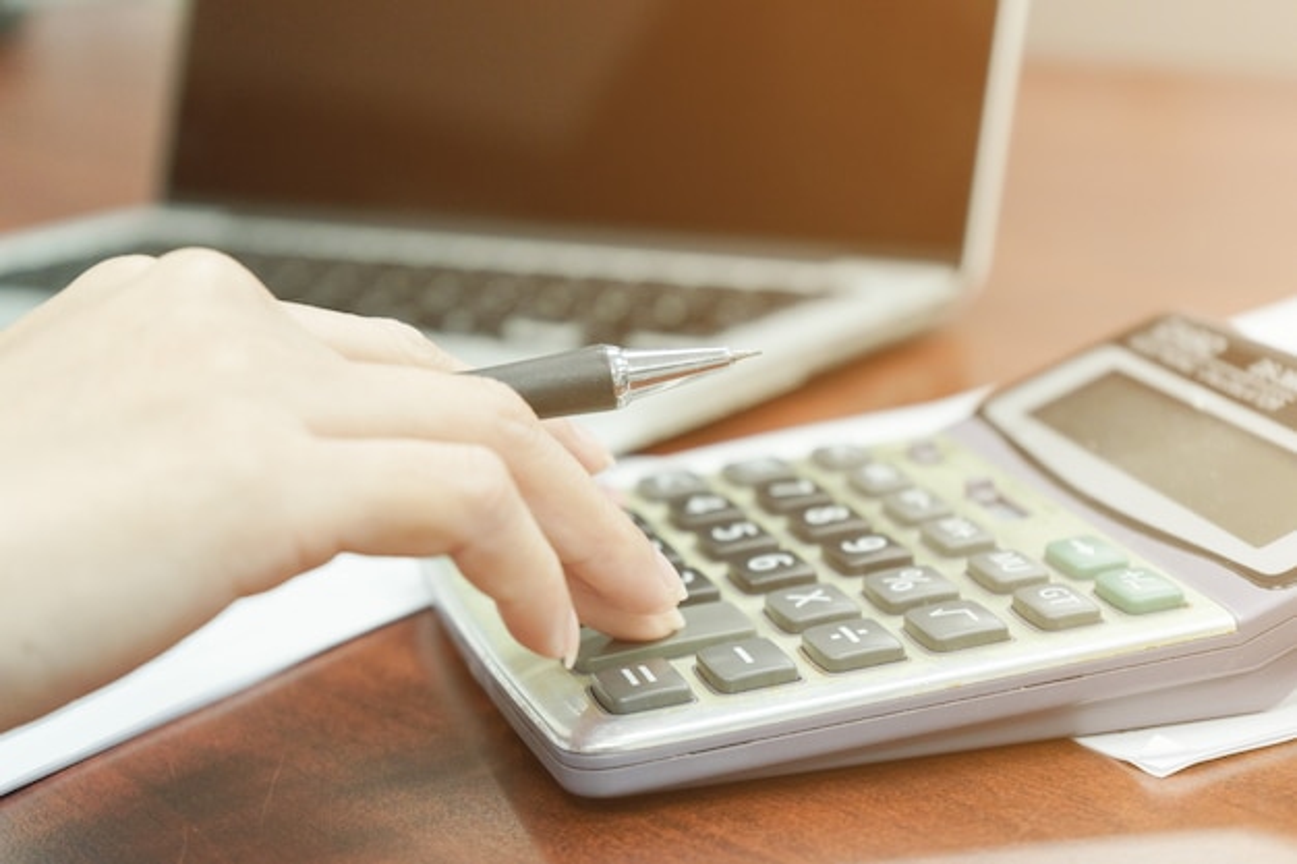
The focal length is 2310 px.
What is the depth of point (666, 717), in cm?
34.7
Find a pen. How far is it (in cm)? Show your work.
Position in the image: (606, 376)
Opposite edges: (469, 373), (757, 353)
Size in the image = √((757 − 469)² + (373 − 353)²) = 289 px
Physical size ≈ 4.6 cm
Distance = focal length × physical size ÷ size in the image = 2310 × 4.6 ÷ 289 = 36.8 cm
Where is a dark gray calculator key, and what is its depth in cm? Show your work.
Position in the image: (668, 647)
Opposite edges: (577, 659), (748, 618)
Size in the image = √((748 − 577)² + (659 − 618)²) = 176 px
Physical size ≈ 2.8 cm
Distance = focal length × physical size ÷ size in the image = 2310 × 2.8 ÷ 176 = 36.8 cm
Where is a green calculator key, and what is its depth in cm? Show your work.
Position in the image: (1138, 591)
Opposite edges: (1094, 583), (1184, 597)
Size in the image = √((1184 − 1094)² + (597 − 583)²) = 91 px
Physical size ≈ 1.4 cm
Distance = focal length × physical size ÷ size in the image = 2310 × 1.4 ÷ 91 = 35.5 cm
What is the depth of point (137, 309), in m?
0.342
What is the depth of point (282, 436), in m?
0.322
